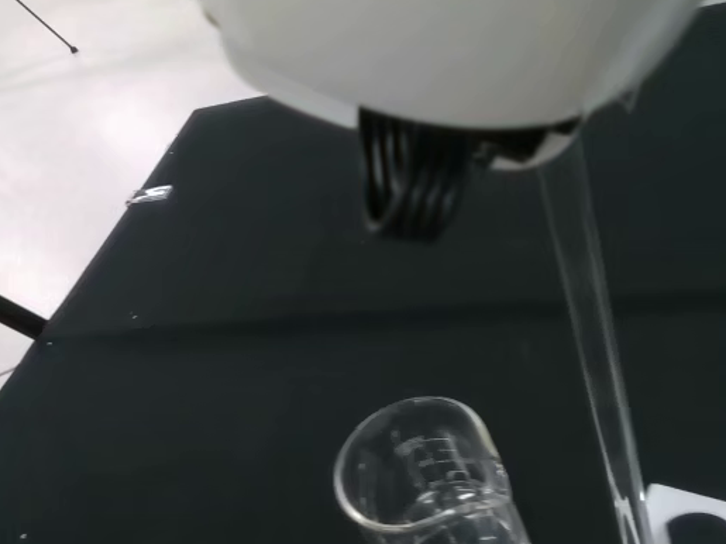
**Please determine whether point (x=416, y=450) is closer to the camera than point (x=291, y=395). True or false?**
true

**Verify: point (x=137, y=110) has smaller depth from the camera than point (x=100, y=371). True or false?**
false

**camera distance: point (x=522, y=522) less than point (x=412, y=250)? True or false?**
true

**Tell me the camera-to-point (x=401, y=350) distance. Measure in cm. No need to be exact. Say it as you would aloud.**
fifty-five centimetres

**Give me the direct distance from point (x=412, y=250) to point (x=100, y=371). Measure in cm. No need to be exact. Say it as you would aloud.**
twenty-five centimetres

